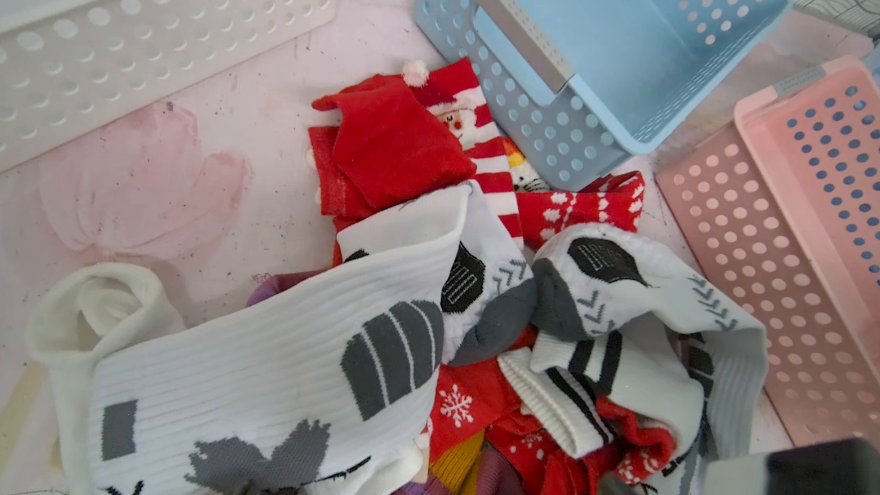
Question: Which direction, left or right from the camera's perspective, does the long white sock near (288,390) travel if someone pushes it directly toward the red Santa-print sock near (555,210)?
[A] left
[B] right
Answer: B

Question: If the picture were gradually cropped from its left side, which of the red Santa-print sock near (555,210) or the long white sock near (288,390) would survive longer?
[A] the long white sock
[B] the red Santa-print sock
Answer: B

